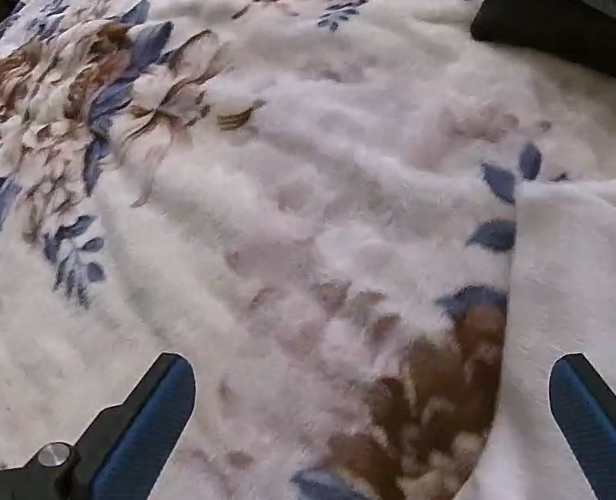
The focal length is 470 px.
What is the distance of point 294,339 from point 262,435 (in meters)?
0.046

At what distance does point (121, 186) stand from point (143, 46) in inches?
5.05

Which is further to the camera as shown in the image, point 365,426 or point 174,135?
point 174,135

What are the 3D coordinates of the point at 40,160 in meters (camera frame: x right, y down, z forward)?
(-0.209, -0.064, 0.316)

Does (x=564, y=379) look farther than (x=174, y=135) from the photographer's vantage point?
No

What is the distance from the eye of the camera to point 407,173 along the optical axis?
0.220 m

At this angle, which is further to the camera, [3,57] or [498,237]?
[3,57]

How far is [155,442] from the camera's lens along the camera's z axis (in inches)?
3.74

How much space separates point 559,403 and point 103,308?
0.229 meters

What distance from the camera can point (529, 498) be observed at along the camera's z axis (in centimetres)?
14.5

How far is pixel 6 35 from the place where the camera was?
1.520 feet

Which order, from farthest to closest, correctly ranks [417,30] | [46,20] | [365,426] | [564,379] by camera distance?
[46,20] → [417,30] → [365,426] → [564,379]

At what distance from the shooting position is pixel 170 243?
24.7cm

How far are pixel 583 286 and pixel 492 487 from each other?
89 mm

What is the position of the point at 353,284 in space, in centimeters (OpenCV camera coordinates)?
(2.0, 1.5, 20.8)

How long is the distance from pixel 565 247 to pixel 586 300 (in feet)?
0.080

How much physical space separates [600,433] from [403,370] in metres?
0.112

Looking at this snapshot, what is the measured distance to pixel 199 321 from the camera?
22.4 cm

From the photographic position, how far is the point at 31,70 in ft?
1.256

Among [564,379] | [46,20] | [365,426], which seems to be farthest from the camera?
[46,20]

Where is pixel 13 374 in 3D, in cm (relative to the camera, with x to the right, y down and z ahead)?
(-19.3, 8.2, 25.3)

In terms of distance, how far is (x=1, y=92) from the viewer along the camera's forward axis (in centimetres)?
39.2

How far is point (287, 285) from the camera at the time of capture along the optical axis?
0.217 m
